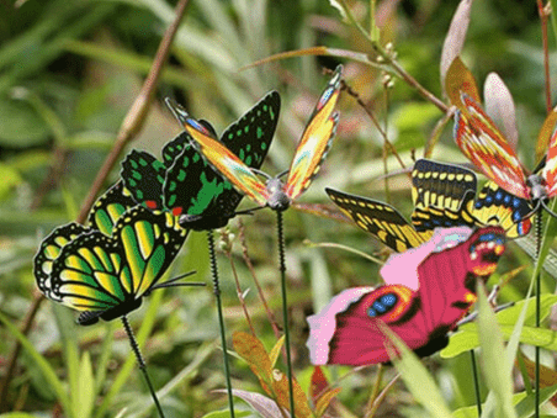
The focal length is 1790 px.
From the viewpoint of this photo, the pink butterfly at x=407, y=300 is 0.56 m away.
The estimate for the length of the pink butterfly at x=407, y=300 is 0.07 m.
